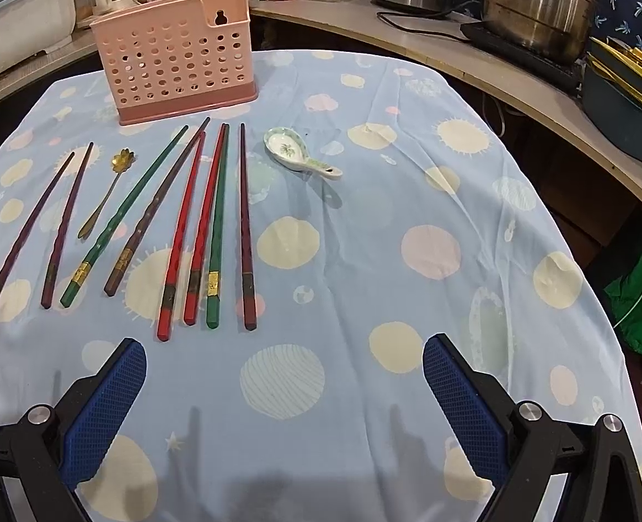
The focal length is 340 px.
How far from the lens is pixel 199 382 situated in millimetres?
180

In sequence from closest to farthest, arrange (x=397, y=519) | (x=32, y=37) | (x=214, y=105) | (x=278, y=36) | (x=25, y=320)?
1. (x=397, y=519)
2. (x=25, y=320)
3. (x=214, y=105)
4. (x=32, y=37)
5. (x=278, y=36)

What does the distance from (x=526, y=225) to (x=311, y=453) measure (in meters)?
0.240

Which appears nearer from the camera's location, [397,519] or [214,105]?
[397,519]

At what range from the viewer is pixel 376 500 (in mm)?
143

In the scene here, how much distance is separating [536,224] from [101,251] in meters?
0.369

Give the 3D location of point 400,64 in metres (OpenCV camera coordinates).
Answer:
(0.132, -0.306, 0.466)

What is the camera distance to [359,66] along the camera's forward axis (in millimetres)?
451

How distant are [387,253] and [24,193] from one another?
0.388 meters

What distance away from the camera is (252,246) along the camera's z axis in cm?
24.6

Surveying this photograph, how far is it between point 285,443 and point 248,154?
25.8 cm

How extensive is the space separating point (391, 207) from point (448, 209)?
0.160 ft

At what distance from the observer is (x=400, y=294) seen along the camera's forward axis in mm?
225

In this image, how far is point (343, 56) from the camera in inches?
18.35

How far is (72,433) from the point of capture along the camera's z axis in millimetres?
57

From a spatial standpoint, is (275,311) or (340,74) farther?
(340,74)

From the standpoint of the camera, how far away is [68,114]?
0.380m

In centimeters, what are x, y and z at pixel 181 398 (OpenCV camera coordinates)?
(-7.8, 7.9, 17.3)

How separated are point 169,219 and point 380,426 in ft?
0.716

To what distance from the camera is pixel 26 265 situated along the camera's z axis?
0.218m

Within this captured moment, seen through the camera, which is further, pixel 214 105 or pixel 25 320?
pixel 214 105

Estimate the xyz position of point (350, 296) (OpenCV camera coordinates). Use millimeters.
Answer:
(19, 23, 223)

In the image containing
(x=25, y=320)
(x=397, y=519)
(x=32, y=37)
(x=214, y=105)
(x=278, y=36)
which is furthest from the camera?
(x=278, y=36)
